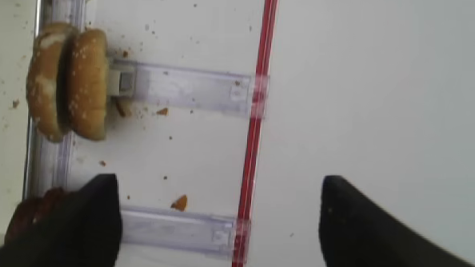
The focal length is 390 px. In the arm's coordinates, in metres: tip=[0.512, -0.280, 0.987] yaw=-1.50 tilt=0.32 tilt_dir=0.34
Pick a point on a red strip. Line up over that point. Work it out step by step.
Red strip: pixel (243, 243)
Spot straight below the gripper: (240, 116)
Gap right in the picture ~ 0.004 m
Gap up in the picture ~ -0.114 m
Picture right, in the arm's axes = (cos(yaw), sin(yaw)) = (cos(-1.50), sin(-1.50)) = (0.071, -0.997)
Picture up, in the arm's axes = (-sin(yaw), cos(yaw)) = (0.997, 0.071)
Move = gap right * picture right + gap up * picture up = 0.004 * (0.071, -0.997) + (-0.114) * (0.997, 0.071) = (-0.113, -0.012) m
New position = tip + move = (0.512, -0.280) + (-0.113, -0.012) = (0.399, -0.292) m
Distance to move = sqrt((-0.113)**2 + (-0.012)**2) = 0.114 m
Already lined up (within 0.02 m)? 0.114 >= 0.02, so no
